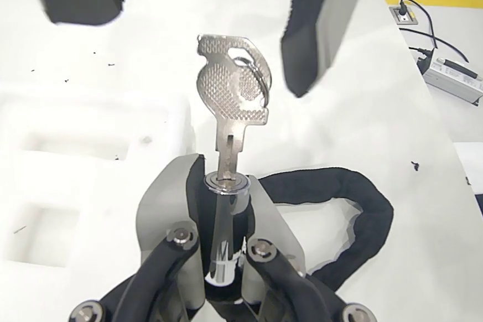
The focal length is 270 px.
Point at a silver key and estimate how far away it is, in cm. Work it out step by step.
Location: (232, 86)
Edge pixels: (232, 181), (234, 37)
Span in the image = sqrt((234 - 232)^2 + (181 - 37)^2) = 144 px
Physical span ≈ 4.9 cm
Distance from the camera = focal length * physical span / span in the image = 270 * 4.9 / 144 = 9.2 cm
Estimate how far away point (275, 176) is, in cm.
25.9
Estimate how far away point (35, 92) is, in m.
0.29
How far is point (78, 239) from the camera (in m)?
0.21
